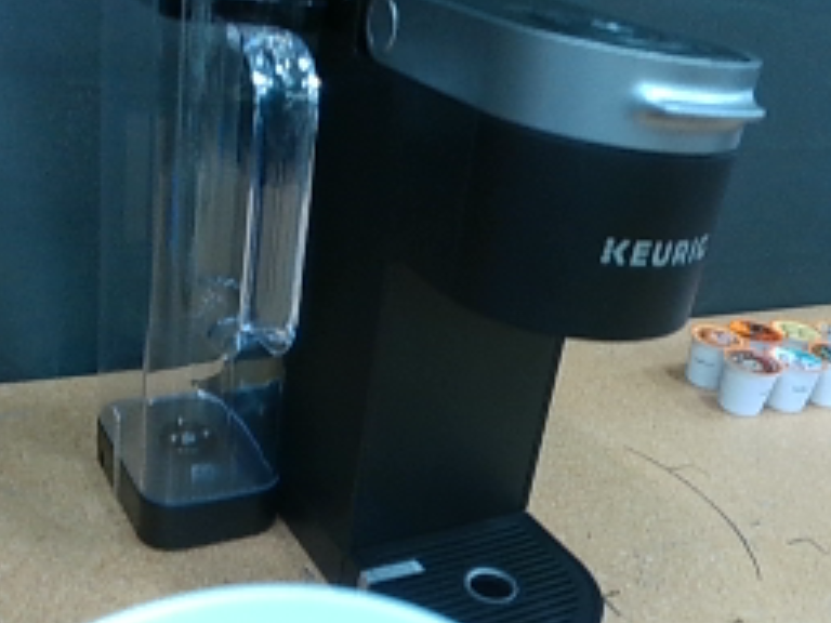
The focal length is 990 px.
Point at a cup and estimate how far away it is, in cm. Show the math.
Location: (751, 368)
Opposite edges: (746, 412), (756, 351)
Apparent size = √((756 - 746)² + (412 - 351)²) = 62 px
Real size ≈ 5.3 cm
Distance from the camera = focal length × real size / apparent size = 990 × 5.3 / 62 = 84.6 cm
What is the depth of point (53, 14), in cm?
58.9
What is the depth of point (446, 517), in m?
0.55
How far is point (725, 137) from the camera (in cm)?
37.2
